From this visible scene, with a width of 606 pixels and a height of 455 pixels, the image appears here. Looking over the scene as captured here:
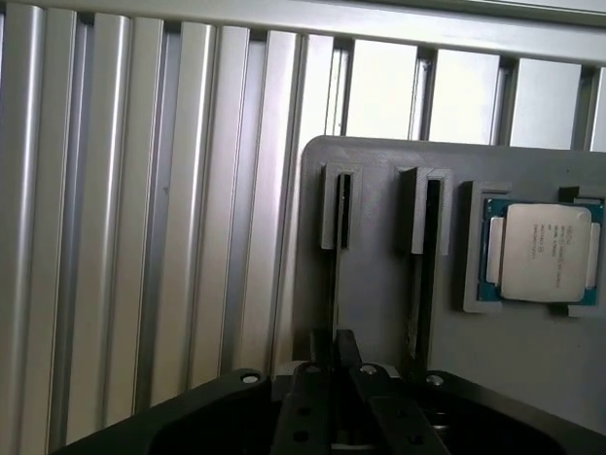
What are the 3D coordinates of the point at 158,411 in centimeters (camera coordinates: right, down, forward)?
(-3.3, 4.2, 8.5)

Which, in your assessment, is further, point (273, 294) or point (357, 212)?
point (273, 294)

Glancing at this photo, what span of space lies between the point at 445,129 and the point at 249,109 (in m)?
0.093

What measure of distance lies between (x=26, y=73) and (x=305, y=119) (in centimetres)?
13.1

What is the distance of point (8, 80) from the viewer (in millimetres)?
176

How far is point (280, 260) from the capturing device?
182mm

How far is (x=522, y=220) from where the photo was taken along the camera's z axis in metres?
0.163

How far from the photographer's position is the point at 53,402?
0.180m

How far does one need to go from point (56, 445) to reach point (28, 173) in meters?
0.131

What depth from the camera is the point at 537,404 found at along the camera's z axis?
179 millimetres

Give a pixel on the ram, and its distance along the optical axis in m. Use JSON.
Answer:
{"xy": [335, 286], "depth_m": 0.167}

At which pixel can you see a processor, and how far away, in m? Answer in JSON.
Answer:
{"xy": [539, 253], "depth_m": 0.163}

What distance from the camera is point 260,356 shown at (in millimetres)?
182

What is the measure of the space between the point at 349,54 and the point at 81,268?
16.2cm

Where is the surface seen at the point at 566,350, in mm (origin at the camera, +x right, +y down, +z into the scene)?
(124, 58, 178)

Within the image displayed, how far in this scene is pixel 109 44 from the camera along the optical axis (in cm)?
17.6

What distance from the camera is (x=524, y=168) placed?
6.95 inches
